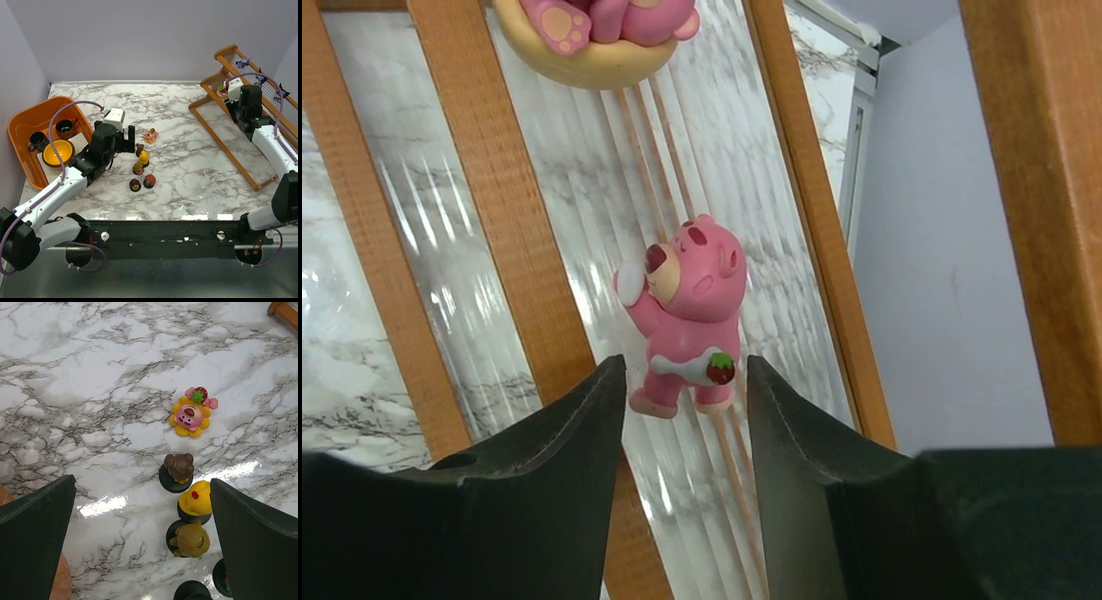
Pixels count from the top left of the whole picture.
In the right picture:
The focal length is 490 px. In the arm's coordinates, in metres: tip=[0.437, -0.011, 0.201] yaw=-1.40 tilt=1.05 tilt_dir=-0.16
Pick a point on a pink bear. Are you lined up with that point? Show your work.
Pink bear: pixel (683, 314)
Going straight down, the gripper lands at: (685, 367)
Offset right in the image ≈ 0.000 m
Offset up in the image ≈ 0.015 m
Image right, in the arm's axes = (cos(yaw), sin(yaw)) = (cos(-1.40), sin(-1.40)) = (0.170, -0.985)
Image up, in the arm's axes = (-sin(yaw), cos(yaw)) = (0.985, 0.170)
Move = offset right * image right + offset up * image up = 0.000 * (0.170, -0.985) + 0.015 * (0.985, 0.170) = (0.015, 0.003) m
Target = tip + move = (0.437, -0.011) + (0.015, 0.003) = (0.452, -0.008) m
Length of the move = sqrt(0.015^2 + 0.003^2) = 0.015 m
Lined up (within 0.02 m)? 0.015 < 0.02, so yes
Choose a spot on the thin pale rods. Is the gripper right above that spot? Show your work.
Thin pale rods: pixel (673, 146)
Going straight down, the gripper lands at: (685, 367)
Offset right in the image ≈ 0.079 m (measured in the arm's xy plane; from this camera angle, the point appears left of the landing spot)
Offset up in the image ≈ 0.149 m
Image right, in the arm's axes = (cos(yaw), sin(yaw)) = (cos(-1.40), sin(-1.40)) = (0.170, -0.985)
Image up, in the arm's axes = (-sin(yaw), cos(yaw)) = (0.985, 0.170)
Move = offset right * image right + offset up * image up = 0.079 * (0.170, -0.985) + 0.149 * (0.985, 0.170) = (0.160, -0.052) m
Target = tip + move = (0.437, -0.011) + (0.160, -0.052) = (0.597, -0.063) m
Length of the move = sqrt(0.160^2 + (-0.052)^2) = 0.168 m
Lined up (within 0.02 m)? 0.168 >= 0.02, so no
